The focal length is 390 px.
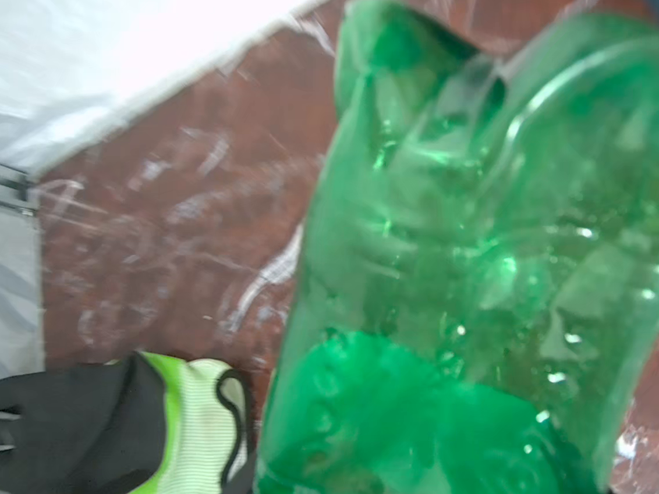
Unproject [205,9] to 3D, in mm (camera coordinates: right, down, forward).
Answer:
(-104, -196, 369)

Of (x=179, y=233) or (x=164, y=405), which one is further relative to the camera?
(x=179, y=233)

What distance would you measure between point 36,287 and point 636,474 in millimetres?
458

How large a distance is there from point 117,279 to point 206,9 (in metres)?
0.227

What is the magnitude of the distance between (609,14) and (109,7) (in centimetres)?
37.8

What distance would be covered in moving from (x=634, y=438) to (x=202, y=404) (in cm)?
25.9

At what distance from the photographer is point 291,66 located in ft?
1.083

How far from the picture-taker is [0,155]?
17.95 inches

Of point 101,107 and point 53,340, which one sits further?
point 101,107

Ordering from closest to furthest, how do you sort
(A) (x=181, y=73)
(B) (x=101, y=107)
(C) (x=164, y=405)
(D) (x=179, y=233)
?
(C) (x=164, y=405)
(D) (x=179, y=233)
(A) (x=181, y=73)
(B) (x=101, y=107)

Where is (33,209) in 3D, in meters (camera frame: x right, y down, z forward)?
(-0.261, -0.034, 0.428)

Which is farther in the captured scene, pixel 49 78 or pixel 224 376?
pixel 49 78

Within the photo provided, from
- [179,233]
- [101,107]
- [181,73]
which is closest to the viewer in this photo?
[179,233]

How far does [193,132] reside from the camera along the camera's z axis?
361mm

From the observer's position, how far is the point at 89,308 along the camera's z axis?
1.195ft

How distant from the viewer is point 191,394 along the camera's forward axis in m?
0.292

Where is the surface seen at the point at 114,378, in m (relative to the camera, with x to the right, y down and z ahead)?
(-0.139, 0.082, 0.308)

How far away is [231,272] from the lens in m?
0.310

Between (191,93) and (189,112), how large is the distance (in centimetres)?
1.7

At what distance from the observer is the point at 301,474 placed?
59 millimetres

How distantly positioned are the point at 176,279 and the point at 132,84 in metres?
0.202

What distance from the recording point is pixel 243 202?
0.320m

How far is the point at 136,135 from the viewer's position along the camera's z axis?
0.390m
